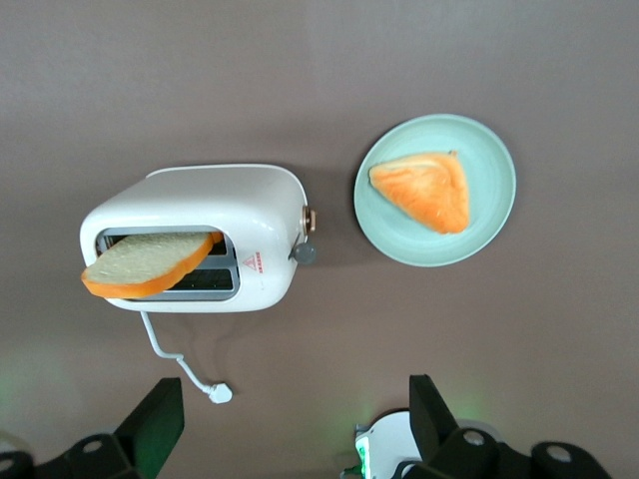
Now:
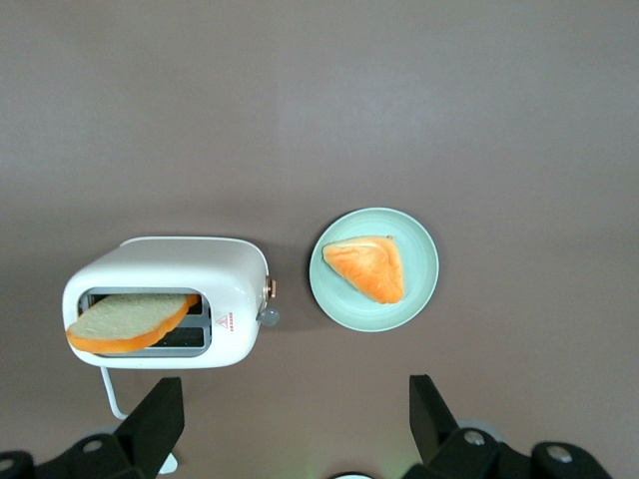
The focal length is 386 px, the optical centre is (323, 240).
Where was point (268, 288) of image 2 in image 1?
[305, 221]
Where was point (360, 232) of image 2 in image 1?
[415, 147]
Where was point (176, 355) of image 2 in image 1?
[205, 299]
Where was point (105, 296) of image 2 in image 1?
[124, 236]
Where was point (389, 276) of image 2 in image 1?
[452, 201]
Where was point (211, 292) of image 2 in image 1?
[233, 230]
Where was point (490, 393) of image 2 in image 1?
[573, 333]
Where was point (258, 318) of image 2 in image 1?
[291, 256]
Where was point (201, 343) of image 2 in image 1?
[230, 286]
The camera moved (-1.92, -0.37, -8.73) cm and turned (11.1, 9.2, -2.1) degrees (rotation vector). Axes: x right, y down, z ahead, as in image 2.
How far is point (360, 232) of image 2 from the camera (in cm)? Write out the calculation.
Match in image 1: (415, 147)
Lens distortion: small
Without the rotation = (415, 147) rotated by (-11.1, -9.2, 2.1) degrees = (352, 227)
Parallax in x = 352 − 360 = -8 px, too small to triangulate
Depth ≈ 59.5 cm
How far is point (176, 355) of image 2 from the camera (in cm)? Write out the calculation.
Match in image 1: (205, 299)
Lens distortion: small
Without the rotation = (205, 299) rotated by (-11.1, -9.2, 2.1) degrees = (121, 380)
Parallax in x = 121 − 176 = -55 px
Pixels from centre = 121 − 323 = -202 px
Depth = (focal length × move right − pixels from centre × move ahead) ÷ parallax = (386 × (-1.92) − (-202) × (-8.73)) ÷ (-55) = (-741.12 − 1763.46) ÷ (-55) = -2504.58 ÷ (-55) = 45.5 cm
